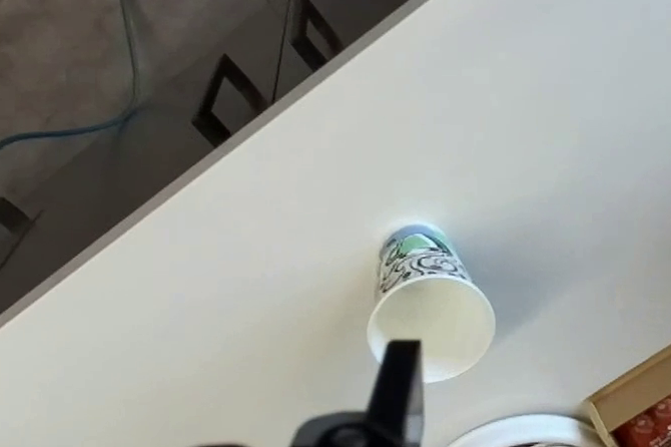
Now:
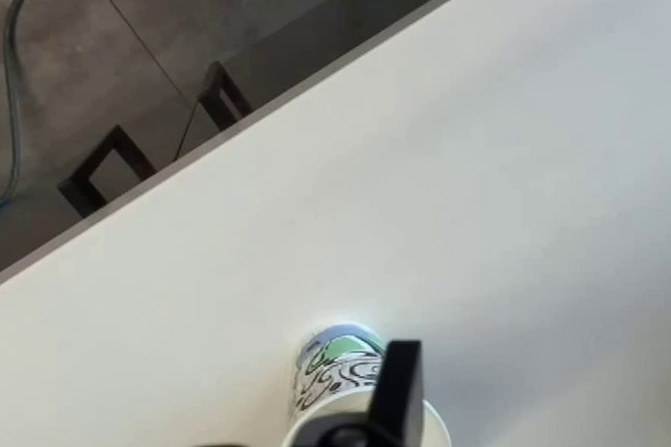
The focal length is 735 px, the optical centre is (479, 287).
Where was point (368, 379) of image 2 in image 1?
[430, 269]
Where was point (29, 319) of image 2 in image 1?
[184, 227]
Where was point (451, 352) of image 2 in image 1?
[498, 242]
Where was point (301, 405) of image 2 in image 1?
[383, 289]
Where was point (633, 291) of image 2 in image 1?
[654, 189]
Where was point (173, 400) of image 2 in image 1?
[290, 285]
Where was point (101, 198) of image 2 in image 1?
[222, 127]
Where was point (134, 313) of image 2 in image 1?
[257, 220]
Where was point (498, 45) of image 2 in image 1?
out of view
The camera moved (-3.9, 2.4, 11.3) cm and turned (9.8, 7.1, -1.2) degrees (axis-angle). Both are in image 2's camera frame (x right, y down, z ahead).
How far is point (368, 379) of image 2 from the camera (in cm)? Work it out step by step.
Same point in image 1: (430, 269)
Lens distortion: small
Without the rotation = (430, 269) rotated by (-9.8, -7.1, 1.2) degrees = (335, 394)
Disparity in x = 335 - 368 = -33 px
Pixels from centre = 335 - 479 = -144 px
Depth = (focal length × move right - pixels from centre × move ahead) / disparity = (735 × (-3.9) - (-144) × 11.3) / (-33) = (-2866.5 - (-1627.2)) / (-33) = -1239.3 / (-33) = 37.6 cm
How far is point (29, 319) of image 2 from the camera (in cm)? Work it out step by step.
Same point in image 1: (184, 227)
Lens distortion: small
Without the rotation = (184, 227) rotated by (-9.8, -7.1, 1.2) degrees = (72, 346)
Disparity in x = 72 - 29 = 43 px
Pixels from centre = 72 - 479 = -407 px
Depth = (focal length × move right - pixels from centre × move ahead) / disparity = (735 × (-3.9) - (-407) × 11.3) / 43 = (-2866.5 - (-4599.1)) / 43 = 1732.6 / 43 = 40.3 cm
